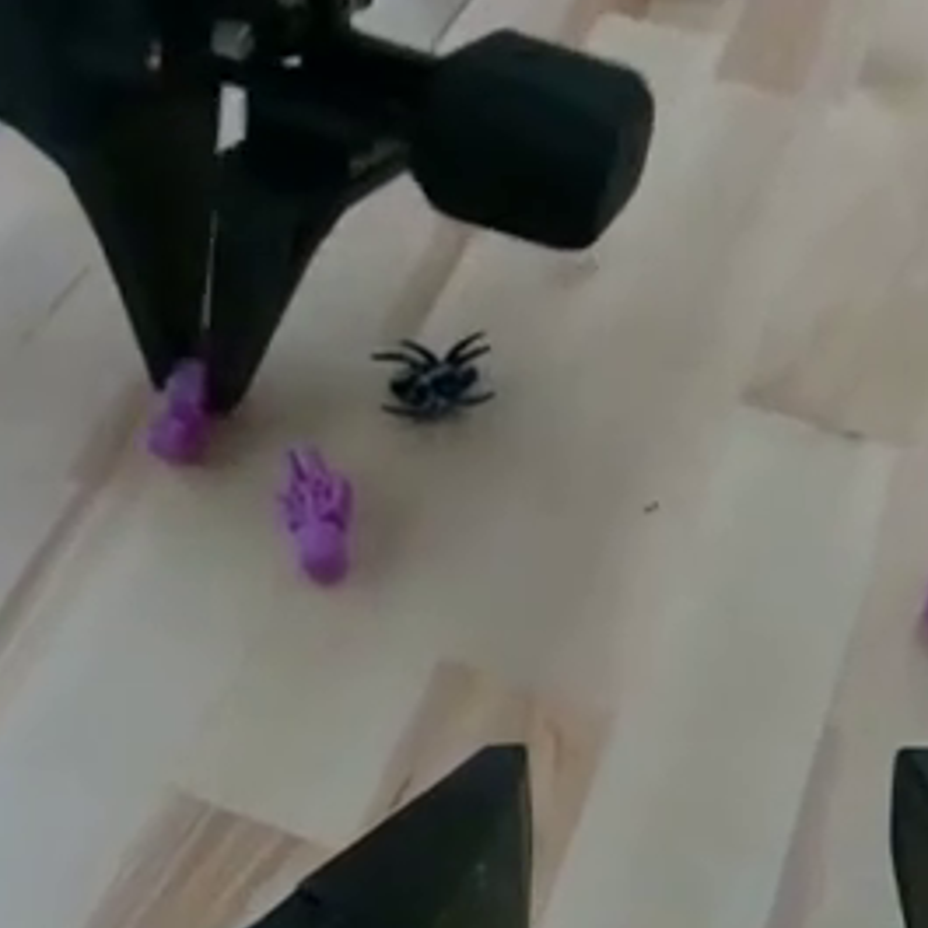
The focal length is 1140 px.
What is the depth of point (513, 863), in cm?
9.1
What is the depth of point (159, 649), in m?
0.26
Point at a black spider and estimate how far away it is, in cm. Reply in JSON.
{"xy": [435, 383], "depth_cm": 29.4}
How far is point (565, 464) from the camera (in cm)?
28.4
